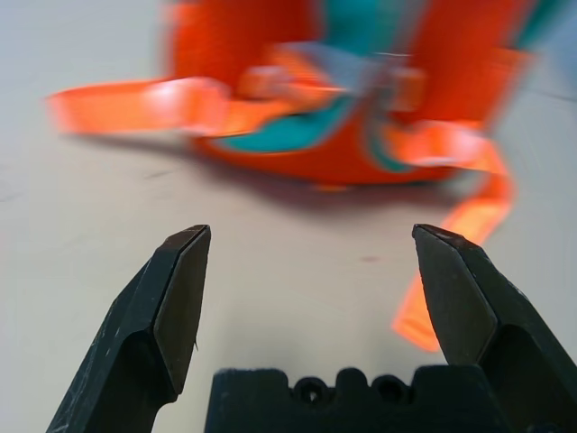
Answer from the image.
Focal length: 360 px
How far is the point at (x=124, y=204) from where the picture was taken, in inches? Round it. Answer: 10
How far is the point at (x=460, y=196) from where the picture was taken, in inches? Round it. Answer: 13
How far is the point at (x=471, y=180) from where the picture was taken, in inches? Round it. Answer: 13
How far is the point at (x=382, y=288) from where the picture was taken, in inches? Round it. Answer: 10
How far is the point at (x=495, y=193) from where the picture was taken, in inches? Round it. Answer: 12
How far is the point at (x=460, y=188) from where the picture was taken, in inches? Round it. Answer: 13
